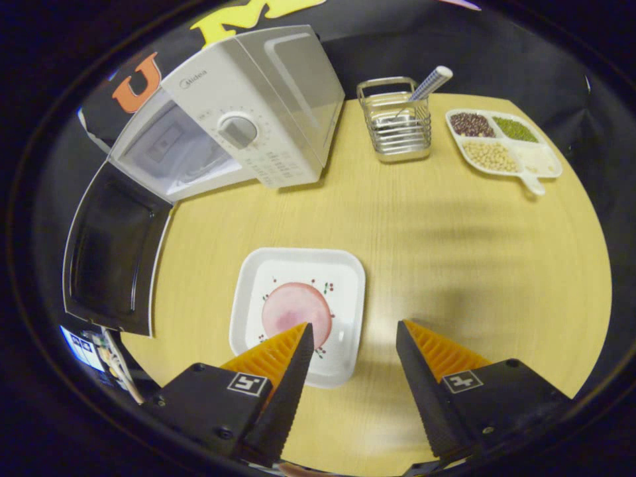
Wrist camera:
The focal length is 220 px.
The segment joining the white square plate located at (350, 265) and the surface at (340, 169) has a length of 15 centimeters.
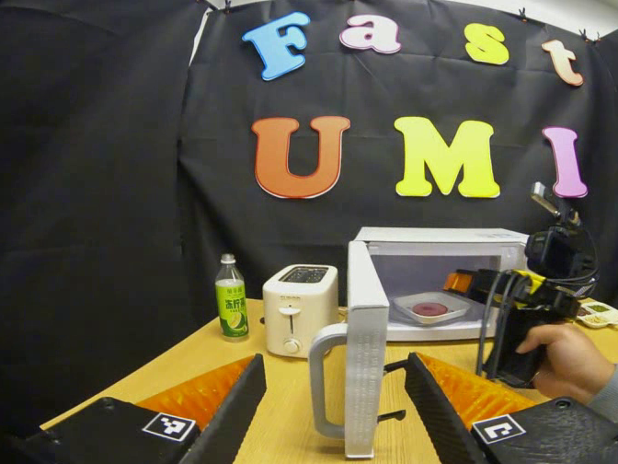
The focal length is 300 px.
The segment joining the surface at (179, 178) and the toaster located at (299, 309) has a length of 73 centimeters.
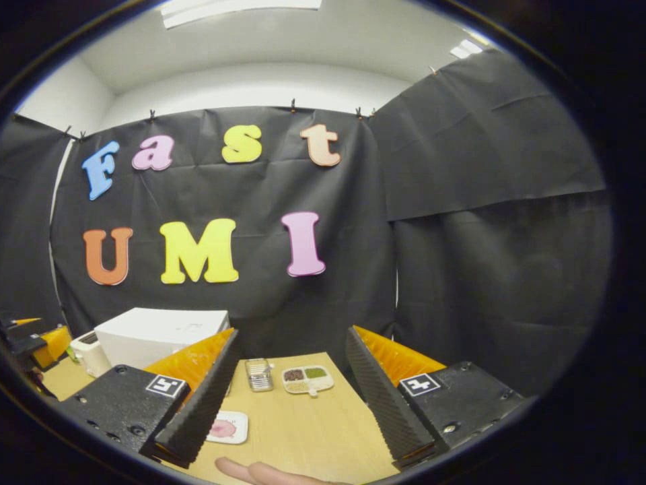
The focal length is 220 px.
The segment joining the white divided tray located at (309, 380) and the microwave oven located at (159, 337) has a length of 48 centimeters.
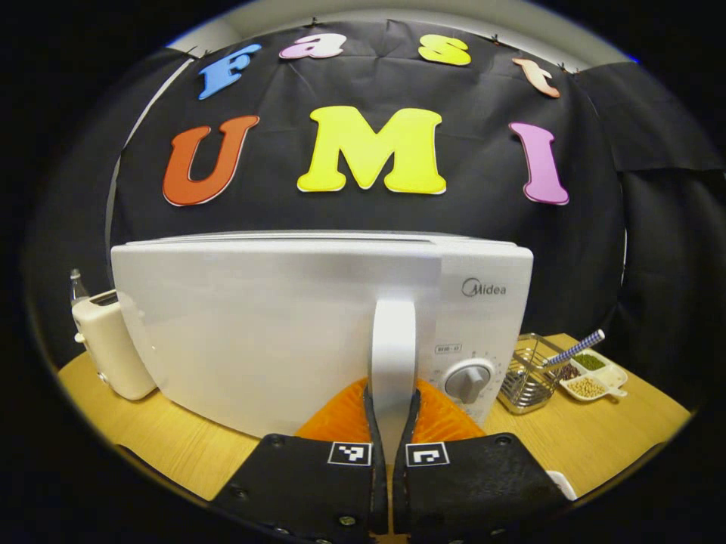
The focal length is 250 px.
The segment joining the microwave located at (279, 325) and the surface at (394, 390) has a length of 8 centimeters.
